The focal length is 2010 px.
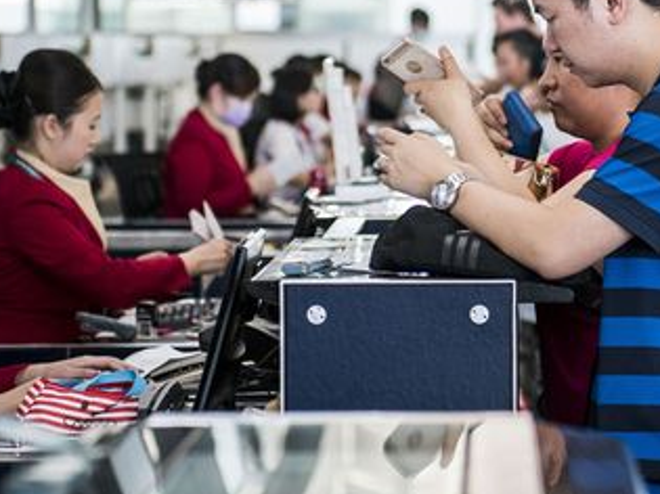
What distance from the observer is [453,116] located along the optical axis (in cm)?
348

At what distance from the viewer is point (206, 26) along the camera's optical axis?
32993 millimetres

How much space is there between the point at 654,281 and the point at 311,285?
1.62 ft

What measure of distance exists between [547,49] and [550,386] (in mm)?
674

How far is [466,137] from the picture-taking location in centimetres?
349

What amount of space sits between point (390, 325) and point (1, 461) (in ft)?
2.11

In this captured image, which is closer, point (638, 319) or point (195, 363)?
point (638, 319)

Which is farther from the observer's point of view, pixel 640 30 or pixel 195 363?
pixel 195 363

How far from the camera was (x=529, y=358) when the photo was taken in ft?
31.3

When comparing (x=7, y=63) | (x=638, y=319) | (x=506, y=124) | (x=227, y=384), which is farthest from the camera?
(x=7, y=63)

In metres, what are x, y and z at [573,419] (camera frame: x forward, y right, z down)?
(3.48, 0.42, 0.30)

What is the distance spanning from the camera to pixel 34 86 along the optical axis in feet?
17.0

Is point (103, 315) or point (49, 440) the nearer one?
point (49, 440)

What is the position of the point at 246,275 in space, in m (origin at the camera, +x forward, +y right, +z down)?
(3.36, -0.14, 0.05)

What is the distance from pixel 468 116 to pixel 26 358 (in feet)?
6.12

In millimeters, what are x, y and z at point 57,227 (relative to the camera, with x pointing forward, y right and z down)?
(5216, -711, -52)

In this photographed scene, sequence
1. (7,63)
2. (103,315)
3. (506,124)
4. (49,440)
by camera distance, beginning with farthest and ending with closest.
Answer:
1. (7,63)
2. (103,315)
3. (506,124)
4. (49,440)

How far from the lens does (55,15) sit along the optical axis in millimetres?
20000

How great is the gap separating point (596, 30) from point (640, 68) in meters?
0.09

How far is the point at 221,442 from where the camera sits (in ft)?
7.05

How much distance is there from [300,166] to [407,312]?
6.69m

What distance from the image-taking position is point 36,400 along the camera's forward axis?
356cm

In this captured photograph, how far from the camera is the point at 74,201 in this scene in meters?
5.36
